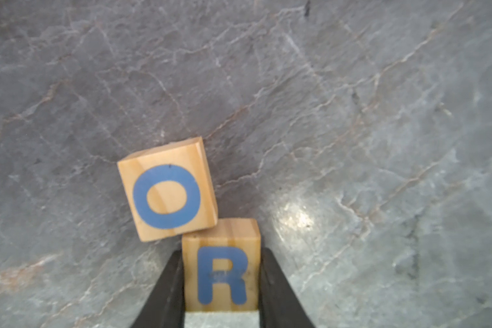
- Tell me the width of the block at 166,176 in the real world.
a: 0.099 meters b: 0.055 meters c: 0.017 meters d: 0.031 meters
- d
